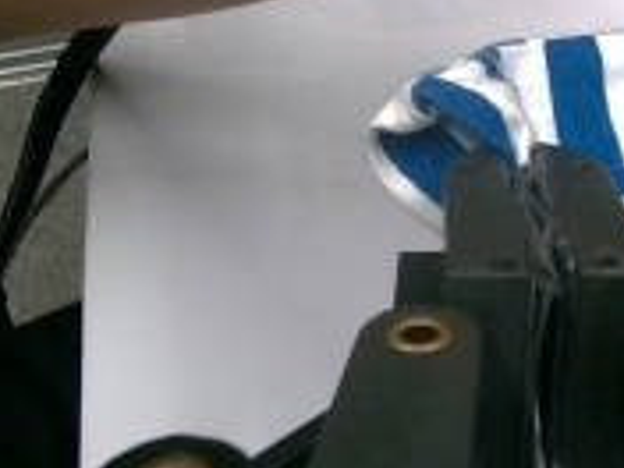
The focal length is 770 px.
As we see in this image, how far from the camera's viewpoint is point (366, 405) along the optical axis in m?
0.063

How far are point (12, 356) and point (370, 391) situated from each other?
294 mm

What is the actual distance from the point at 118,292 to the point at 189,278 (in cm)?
2.0

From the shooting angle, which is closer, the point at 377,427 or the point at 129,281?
the point at 377,427

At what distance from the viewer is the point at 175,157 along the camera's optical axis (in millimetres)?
266

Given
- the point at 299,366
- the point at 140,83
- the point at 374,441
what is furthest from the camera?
the point at 140,83

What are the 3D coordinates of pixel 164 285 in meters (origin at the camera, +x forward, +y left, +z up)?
(0.239, 0.041, -0.014)

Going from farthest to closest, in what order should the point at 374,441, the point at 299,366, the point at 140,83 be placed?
the point at 140,83, the point at 299,366, the point at 374,441

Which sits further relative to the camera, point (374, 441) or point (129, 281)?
point (129, 281)

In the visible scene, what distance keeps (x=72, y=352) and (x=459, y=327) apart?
0.292m

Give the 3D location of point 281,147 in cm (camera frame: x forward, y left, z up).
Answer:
(26.2, 0.9, 2.9)

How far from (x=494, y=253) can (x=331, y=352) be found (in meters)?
0.141

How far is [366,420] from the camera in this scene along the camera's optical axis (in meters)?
0.061

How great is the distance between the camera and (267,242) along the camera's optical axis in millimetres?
241

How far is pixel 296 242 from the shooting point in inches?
9.42

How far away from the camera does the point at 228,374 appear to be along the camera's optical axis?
219mm

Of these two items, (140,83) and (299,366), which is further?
(140,83)

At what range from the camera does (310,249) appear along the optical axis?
0.779 feet

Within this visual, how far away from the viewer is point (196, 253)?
24.3 cm

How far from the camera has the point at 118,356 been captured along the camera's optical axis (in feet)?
0.748

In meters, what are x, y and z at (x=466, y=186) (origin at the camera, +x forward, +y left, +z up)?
(0.095, -0.019, 0.006)

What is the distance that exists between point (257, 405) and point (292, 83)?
0.388 ft

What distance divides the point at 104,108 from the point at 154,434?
0.123 metres
